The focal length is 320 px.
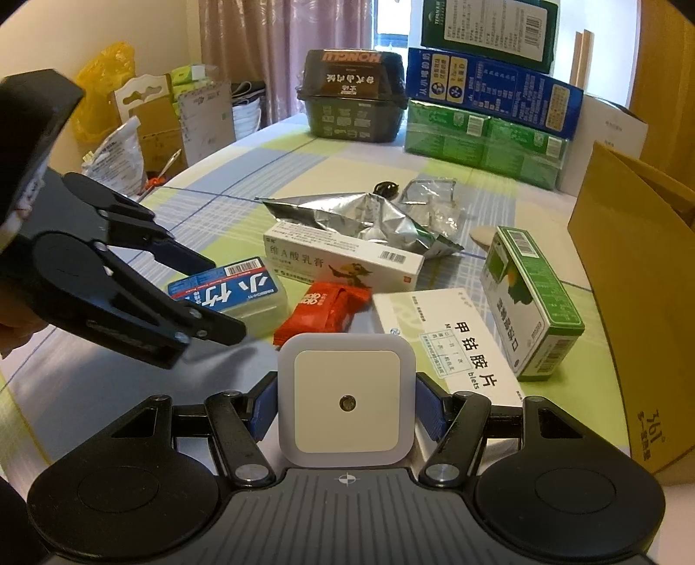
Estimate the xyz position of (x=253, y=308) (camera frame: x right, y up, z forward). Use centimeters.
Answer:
(-6.0, -0.5, 20.4)

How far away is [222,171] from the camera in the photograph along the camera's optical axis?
1.465 ft

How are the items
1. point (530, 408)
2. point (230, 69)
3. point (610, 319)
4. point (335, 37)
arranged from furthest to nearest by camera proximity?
point (230, 69) → point (335, 37) → point (610, 319) → point (530, 408)

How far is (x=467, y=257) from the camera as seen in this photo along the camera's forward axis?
29.8cm

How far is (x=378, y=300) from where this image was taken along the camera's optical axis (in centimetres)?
21.6

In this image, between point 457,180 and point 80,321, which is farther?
point 457,180

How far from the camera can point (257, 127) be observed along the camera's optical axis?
1420 mm

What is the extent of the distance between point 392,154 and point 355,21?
1172 mm

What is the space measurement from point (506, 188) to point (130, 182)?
1137mm

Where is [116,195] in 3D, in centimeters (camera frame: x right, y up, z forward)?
(-15.8, 7.3, 17.5)

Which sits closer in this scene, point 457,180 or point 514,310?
point 514,310

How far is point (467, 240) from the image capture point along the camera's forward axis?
31.9 cm

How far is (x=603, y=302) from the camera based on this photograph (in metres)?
0.239

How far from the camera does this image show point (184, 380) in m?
0.192

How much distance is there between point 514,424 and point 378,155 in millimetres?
487

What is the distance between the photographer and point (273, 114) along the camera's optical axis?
1451 mm

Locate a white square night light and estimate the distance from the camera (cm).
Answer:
[346,404], 12.7 cm

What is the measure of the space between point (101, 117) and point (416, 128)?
137.6cm
